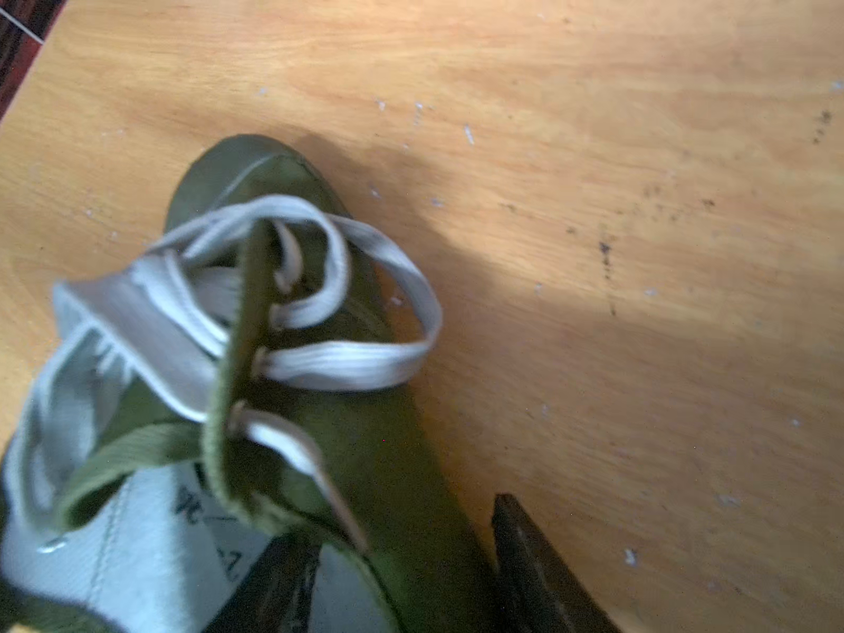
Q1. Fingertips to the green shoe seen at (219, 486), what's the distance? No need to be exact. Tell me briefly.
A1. 5 cm from the fingertips.

